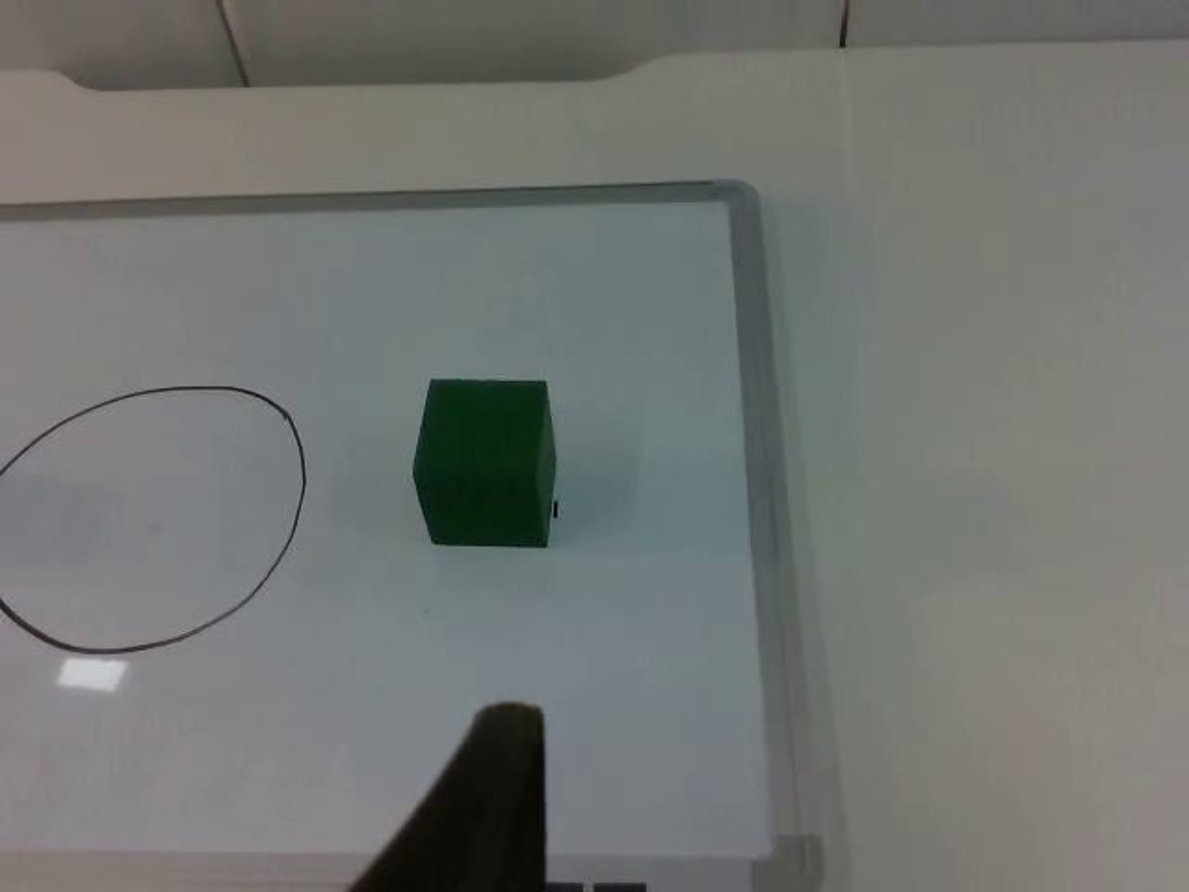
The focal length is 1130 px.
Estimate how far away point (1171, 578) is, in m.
0.439
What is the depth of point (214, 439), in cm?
51.9
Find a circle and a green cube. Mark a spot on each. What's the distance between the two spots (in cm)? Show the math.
Circle: pixel (158, 523), depth ~ 49.0 cm
Green cube: pixel (487, 463), depth ~ 43.1 cm
Gap across the image ~ 14.8 cm
Depth gap = 49.0 - 43.1 = 5.9 cm
Total distance = sqrt(gap across the image**2 + depth gap**2) = sqrt(14.8**2 + 5.9**2) = 15.9 cm
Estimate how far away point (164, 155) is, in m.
0.678
